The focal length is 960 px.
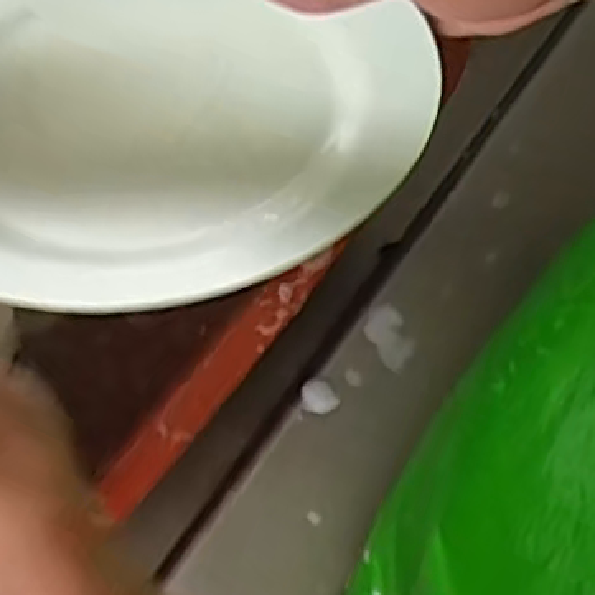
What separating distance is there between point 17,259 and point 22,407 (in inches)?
5.42

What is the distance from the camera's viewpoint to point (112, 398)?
64.6cm

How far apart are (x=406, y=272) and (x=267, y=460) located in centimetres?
14.5

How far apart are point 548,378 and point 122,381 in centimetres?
38.1

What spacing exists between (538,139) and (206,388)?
0.879ft

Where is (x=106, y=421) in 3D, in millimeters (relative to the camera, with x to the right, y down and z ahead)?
(-129, 83, 642)

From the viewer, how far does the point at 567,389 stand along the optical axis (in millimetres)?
308

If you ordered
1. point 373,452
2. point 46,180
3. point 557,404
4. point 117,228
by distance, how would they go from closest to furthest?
point 557,404, point 46,180, point 117,228, point 373,452

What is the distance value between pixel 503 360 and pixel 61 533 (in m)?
0.181

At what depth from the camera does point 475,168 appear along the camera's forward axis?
1.997ft

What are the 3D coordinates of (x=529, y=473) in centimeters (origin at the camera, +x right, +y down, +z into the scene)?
(7.2, 5.5, 30.3)

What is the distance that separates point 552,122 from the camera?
603 mm

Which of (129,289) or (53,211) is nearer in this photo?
(53,211)

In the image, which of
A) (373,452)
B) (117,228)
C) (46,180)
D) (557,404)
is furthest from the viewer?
(373,452)

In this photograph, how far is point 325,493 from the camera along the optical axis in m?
0.585

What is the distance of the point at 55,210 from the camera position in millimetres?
423

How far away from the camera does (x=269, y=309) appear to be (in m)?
0.511

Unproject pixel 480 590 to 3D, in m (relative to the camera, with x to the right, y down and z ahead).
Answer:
(0.056, 0.089, 0.296)

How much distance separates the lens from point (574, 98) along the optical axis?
0.599 m

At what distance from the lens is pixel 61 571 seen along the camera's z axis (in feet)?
1.050

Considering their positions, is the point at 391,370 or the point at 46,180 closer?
the point at 46,180

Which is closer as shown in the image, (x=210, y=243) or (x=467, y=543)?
(x=467, y=543)
